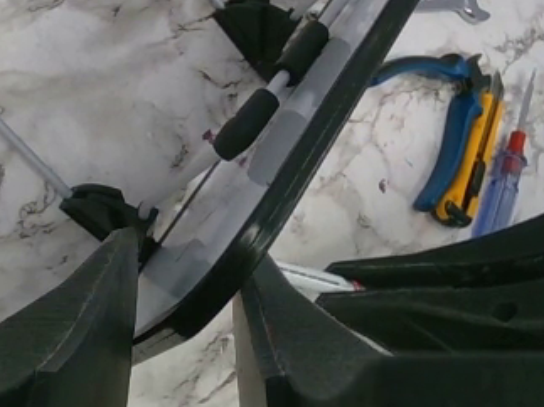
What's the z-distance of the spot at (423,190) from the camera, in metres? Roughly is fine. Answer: 0.50 metres
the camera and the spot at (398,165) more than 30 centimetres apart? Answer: Yes
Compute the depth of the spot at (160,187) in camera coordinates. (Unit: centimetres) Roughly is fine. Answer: 34 centimetres
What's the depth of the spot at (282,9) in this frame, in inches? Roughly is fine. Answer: 16 inches
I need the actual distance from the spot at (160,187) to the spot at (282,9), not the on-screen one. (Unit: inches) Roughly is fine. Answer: 6 inches
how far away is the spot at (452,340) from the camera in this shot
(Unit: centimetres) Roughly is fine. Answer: 29 centimetres
